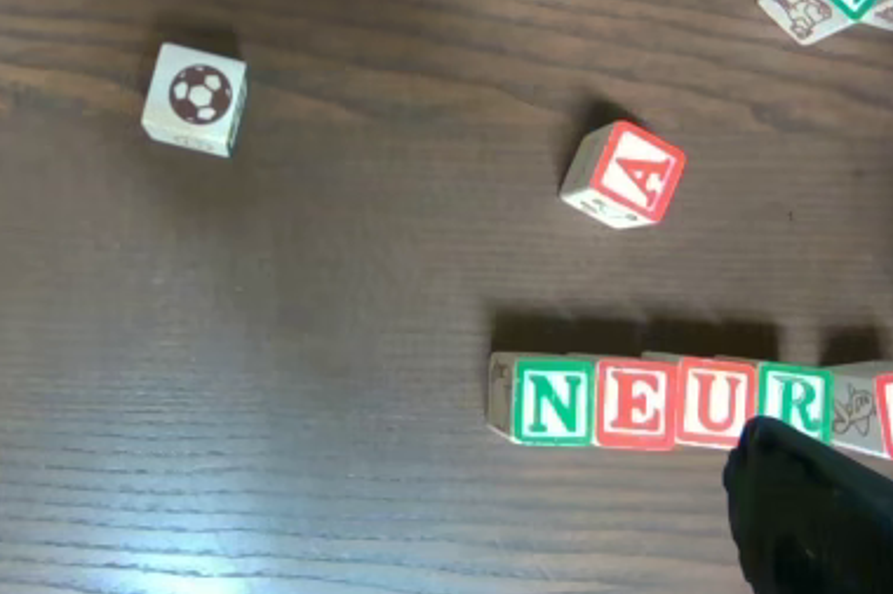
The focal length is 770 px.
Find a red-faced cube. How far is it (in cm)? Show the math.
Pixel: (623, 172)
Endpoints: (601, 222), (647, 132)
Size in pixels = sqrt((647 - 601)^2 + (222 - 132)^2) = 101 px
Actual size ≈ 3.9 cm
Distance = focal length * actual size / size in pixels = 770 * 3.9 / 101 = 29.7 cm
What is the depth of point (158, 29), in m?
0.297
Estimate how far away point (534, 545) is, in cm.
28.8
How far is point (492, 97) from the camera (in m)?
0.309
